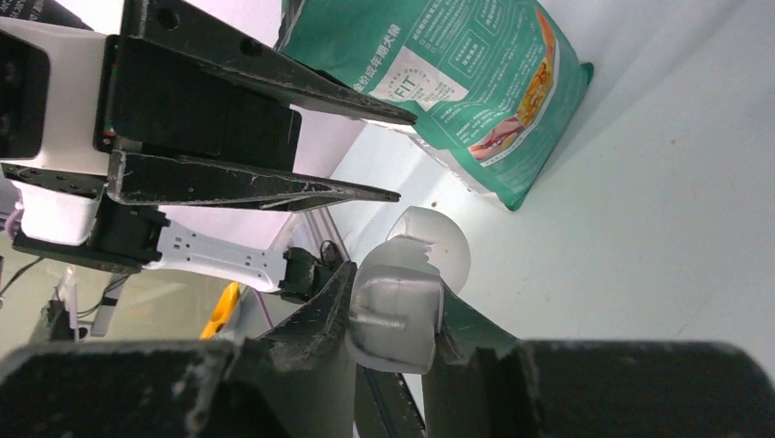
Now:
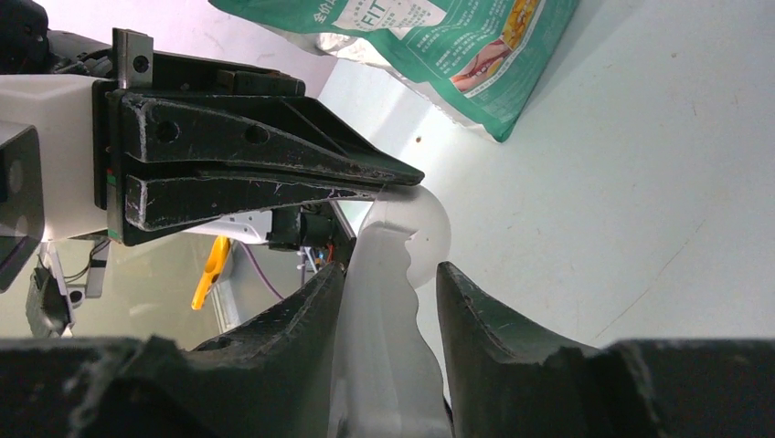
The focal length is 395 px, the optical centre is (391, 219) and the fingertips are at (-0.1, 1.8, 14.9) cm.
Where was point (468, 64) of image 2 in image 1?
[485, 136]
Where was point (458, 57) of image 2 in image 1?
[476, 130]
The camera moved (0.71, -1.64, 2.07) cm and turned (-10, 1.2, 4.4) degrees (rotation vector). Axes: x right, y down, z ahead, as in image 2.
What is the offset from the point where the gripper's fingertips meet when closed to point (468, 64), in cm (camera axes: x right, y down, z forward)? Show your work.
Match in image 1: (485, 136)
Lens distortion: small, but the point shifts too little to triangulate reliably
Depth by eye ≈ 34.9 cm
Right of the camera = (x - centre x) * depth / focal length = (468 - 391) * 34.9 / 395 = 6.8 cm
Down from the camera = (y - centre y) * depth / focal length = (64 - 219) * 34.9 / 395 = -13.7 cm
From the fingertips = (right, down, depth) - fingertips = (6.8, -13.7, 34.9) - (-0.1, 1.8, 14.9) = (6.9, -15.5, 20.0) cm
Would closing now pinch that exact spot? no
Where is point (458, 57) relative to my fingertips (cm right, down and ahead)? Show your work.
Match in image 1: (476, 130)
Lens distortion: small
Corrected for the turn = (476, 130) rotated by (10, -1.2, -4.4) degrees = (462, 48)
Parallax in y = 48 - 57 = -9 px, too small to triangulate
Depth by eye ≈ 34.1 cm
Right of the camera = (x - centre x) * depth / focal length = (458 - 391) * 34.1 / 395 = 5.8 cm
Down from the camera = (y - centre y) * depth / focal length = (57 - 219) * 34.1 / 395 = -14.0 cm
From the fingertips = (right, down, depth) - fingertips = (5.8, -14.0, 34.1) - (-0.1, 1.8, 14.9) = (5.9, -15.8, 19.2) cm
Would closing now pinch that exact spot? no
